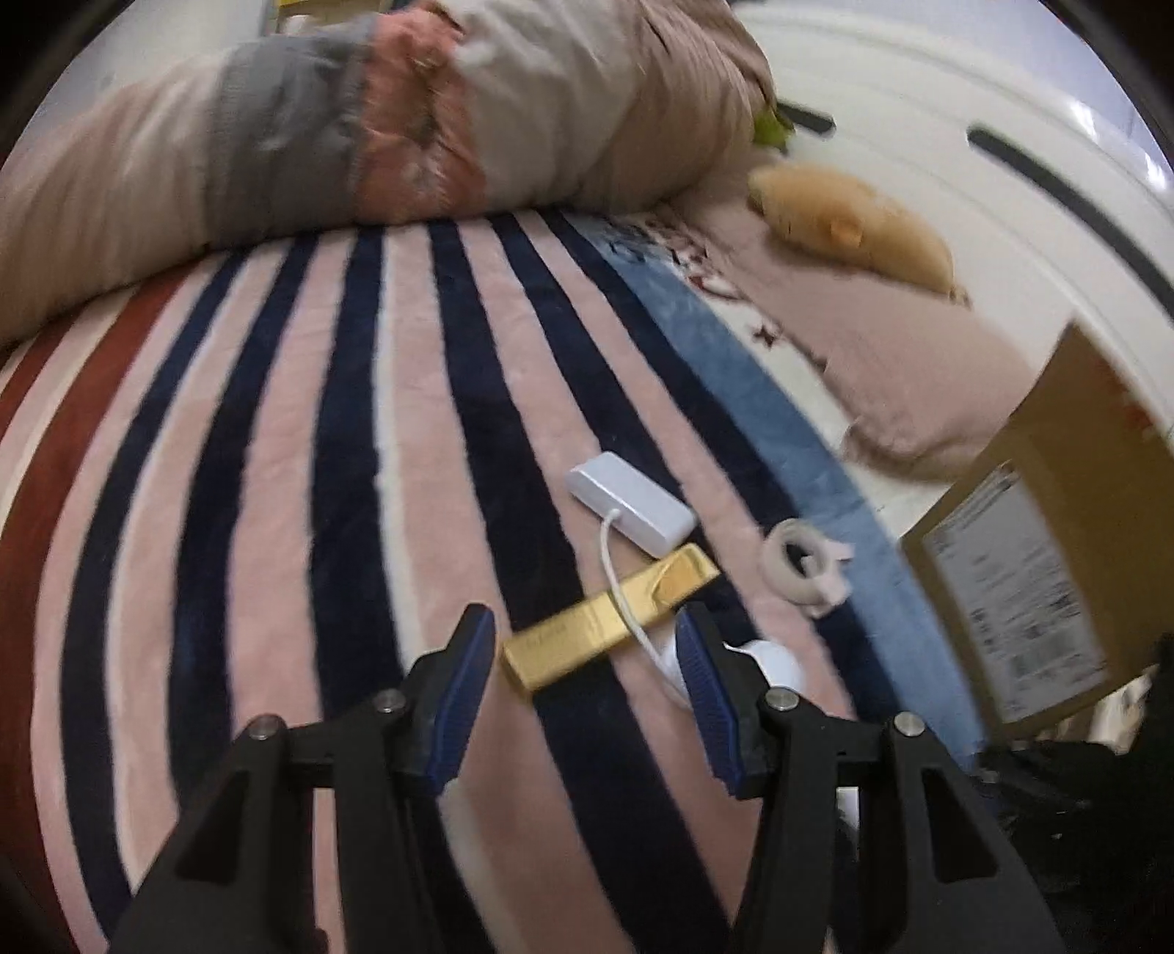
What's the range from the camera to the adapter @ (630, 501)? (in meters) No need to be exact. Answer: 0.18 m
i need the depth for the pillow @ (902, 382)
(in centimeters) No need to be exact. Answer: 26 cm
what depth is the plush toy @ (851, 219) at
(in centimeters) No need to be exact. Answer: 30 cm
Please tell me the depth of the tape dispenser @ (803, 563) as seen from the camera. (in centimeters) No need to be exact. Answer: 20 cm
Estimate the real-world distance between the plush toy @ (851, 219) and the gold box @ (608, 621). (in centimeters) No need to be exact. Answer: 41 cm
